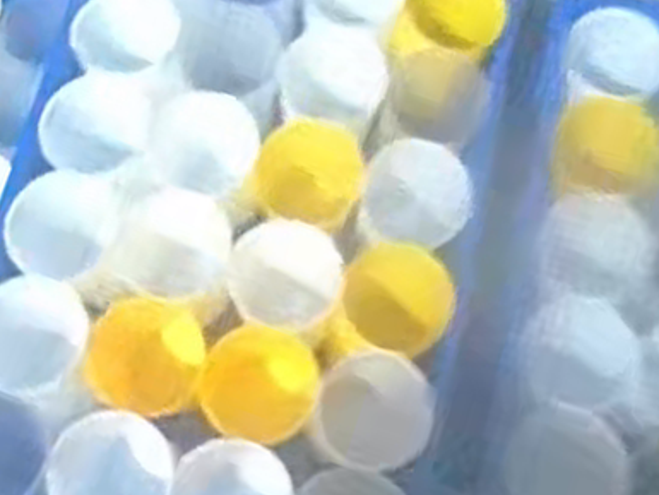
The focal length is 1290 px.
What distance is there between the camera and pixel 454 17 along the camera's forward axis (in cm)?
78.9

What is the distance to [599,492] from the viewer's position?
2.263 ft

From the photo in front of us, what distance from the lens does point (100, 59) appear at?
0.767 m

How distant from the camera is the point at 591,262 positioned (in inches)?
28.59

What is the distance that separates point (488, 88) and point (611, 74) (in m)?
0.077

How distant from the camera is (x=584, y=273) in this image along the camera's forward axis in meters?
0.725

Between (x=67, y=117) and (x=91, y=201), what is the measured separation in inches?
2.01

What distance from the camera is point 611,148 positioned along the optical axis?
0.774m

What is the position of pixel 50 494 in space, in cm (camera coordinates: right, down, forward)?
(-14.0, 12.3, 66.5)

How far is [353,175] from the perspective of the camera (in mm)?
758

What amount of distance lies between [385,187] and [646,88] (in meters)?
0.170

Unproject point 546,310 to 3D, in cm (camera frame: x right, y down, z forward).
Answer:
(12.3, 3.5, 72.8)

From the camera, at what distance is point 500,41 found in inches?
31.34

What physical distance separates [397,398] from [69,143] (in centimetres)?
25.0

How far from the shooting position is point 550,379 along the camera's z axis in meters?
0.715

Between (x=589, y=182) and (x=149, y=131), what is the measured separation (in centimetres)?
26.6

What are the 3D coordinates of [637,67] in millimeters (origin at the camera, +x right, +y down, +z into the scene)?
(189, -110, 779)
